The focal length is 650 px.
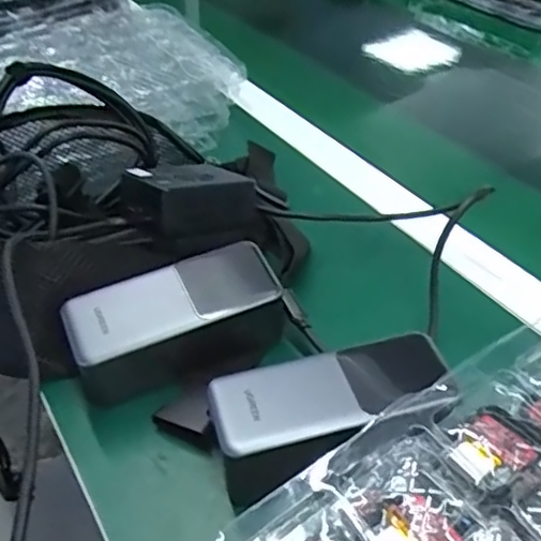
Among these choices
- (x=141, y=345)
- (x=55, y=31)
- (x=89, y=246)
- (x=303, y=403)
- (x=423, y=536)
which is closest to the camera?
(x=423, y=536)

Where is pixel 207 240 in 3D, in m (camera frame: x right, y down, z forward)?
(-0.046, -0.021, 0.476)

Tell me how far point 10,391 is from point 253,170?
942 millimetres

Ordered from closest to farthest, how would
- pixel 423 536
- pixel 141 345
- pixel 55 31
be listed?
1. pixel 423 536
2. pixel 141 345
3. pixel 55 31

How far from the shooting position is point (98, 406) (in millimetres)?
399

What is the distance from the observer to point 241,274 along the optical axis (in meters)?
0.436

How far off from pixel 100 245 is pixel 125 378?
0.343 ft

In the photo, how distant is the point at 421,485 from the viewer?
0.281m

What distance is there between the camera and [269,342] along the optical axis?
1.439 feet

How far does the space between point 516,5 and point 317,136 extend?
1.158 feet

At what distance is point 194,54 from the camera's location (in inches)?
28.18

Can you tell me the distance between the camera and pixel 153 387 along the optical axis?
40.5cm

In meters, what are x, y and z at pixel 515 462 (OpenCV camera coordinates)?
(0.111, 0.087, 0.290)

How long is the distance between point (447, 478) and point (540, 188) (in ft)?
2.730

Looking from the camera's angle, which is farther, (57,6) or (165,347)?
(57,6)

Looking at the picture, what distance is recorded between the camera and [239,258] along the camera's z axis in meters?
0.435

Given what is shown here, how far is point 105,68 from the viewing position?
690 millimetres

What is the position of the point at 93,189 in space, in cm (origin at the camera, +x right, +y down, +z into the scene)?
(-16.6, -7.5, 61.2)

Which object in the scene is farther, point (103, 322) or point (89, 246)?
point (89, 246)

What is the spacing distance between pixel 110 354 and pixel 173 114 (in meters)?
0.352

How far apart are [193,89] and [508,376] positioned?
1.524ft

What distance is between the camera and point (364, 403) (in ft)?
1.107

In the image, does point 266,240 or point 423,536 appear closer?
point 423,536
